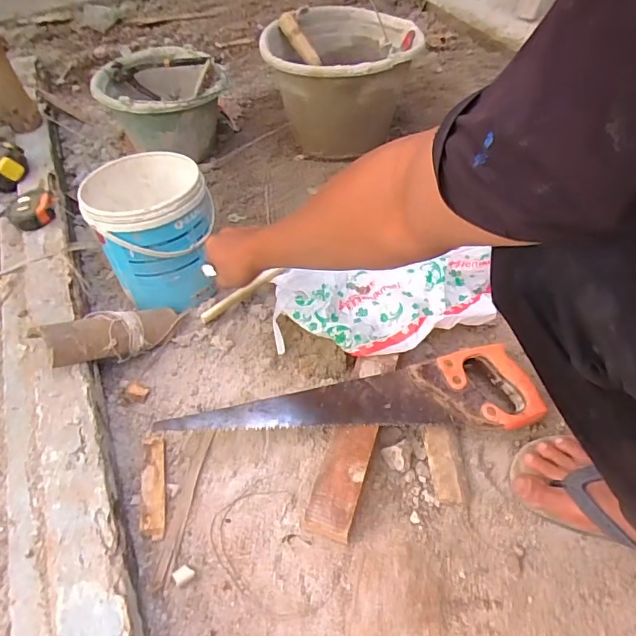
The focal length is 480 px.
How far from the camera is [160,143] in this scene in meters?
0.93

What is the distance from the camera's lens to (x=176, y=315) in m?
0.74

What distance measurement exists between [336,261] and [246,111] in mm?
817

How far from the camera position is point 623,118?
171 millimetres

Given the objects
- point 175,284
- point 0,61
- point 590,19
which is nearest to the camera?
point 590,19

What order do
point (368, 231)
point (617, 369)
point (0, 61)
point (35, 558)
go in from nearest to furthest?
point (617, 369)
point (368, 231)
point (35, 558)
point (0, 61)

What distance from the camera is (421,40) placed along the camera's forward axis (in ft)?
2.82

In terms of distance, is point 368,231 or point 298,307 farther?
point 298,307

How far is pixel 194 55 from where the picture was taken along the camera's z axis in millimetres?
979

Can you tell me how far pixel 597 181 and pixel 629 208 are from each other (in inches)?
0.82

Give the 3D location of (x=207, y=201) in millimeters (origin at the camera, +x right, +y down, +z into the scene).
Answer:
(-168, -179, 732)

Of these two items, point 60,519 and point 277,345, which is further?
point 277,345

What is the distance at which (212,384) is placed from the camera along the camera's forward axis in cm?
66.6

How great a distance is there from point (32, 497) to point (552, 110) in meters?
0.59

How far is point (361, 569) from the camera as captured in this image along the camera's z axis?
495 millimetres

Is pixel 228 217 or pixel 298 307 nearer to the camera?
pixel 298 307

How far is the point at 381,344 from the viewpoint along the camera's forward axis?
622 mm

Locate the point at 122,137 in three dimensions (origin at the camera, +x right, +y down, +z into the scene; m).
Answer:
(-0.426, -0.394, 1.045)

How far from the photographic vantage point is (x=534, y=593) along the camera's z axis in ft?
1.62

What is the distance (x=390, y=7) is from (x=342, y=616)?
150.2 cm

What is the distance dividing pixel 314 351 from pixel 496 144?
18.49 inches

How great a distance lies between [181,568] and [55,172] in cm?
78.0

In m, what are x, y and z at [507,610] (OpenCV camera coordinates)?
(0.192, 0.296, 0.485)
